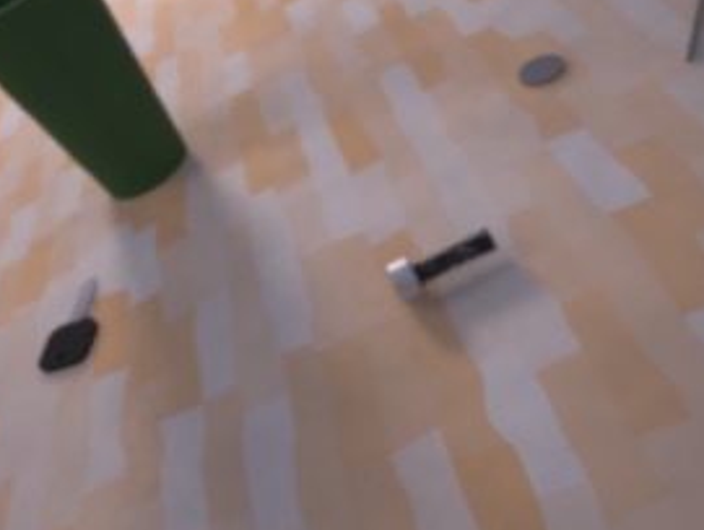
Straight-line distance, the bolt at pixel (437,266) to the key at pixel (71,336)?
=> Roughly 17.4 centimetres in a straight line.
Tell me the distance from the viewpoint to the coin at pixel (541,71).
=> About 34.2 centimetres.
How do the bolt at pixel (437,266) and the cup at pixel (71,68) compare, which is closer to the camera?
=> The bolt is nearer the lens.
